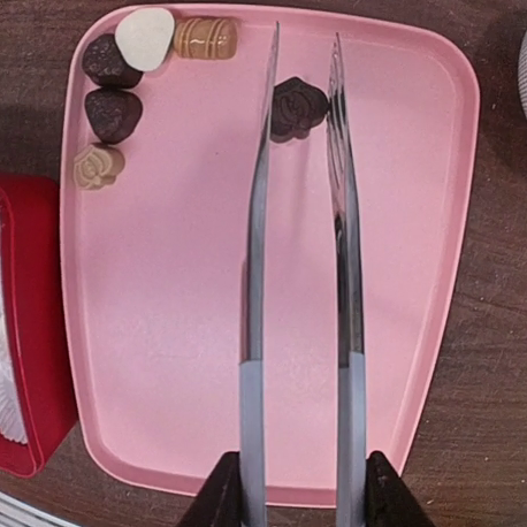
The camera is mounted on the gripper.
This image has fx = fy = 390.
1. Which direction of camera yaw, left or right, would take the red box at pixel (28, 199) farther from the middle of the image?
Right.
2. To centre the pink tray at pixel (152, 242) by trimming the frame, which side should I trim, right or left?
Right.
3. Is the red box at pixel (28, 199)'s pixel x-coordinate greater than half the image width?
No.
